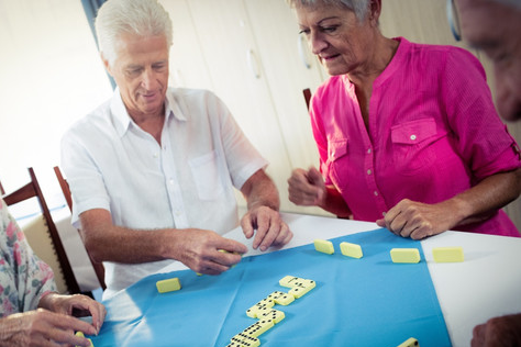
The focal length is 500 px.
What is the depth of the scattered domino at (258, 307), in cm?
117.2
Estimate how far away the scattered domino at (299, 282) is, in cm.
125.5
